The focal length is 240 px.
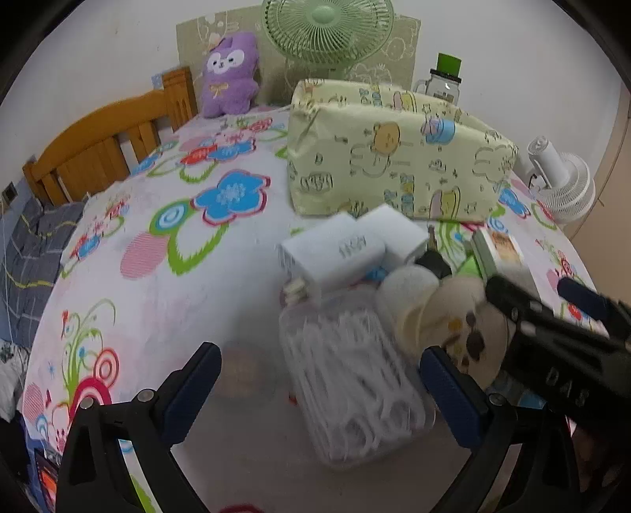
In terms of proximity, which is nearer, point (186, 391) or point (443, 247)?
point (186, 391)

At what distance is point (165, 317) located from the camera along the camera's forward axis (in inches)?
5.68

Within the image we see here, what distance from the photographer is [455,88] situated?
0.34 metres

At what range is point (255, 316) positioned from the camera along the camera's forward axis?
0.15 metres

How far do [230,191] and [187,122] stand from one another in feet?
1.30

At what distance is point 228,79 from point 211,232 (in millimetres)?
419

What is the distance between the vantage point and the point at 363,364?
0.386 ft

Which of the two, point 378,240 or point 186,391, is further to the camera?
point 378,240

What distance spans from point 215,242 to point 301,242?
0.08 m

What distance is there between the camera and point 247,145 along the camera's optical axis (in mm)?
305

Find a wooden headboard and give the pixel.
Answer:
(103,145)

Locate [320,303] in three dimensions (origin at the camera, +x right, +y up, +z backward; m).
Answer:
(0.001, -0.016, -0.142)

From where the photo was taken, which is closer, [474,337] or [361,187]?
[474,337]

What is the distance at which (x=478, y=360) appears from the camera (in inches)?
3.98

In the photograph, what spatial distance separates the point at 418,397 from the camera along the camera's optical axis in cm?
10.8

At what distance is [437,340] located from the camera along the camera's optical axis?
0.368 feet

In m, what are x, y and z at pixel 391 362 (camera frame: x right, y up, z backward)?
(0.038, -0.045, -0.117)

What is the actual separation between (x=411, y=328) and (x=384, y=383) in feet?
0.10
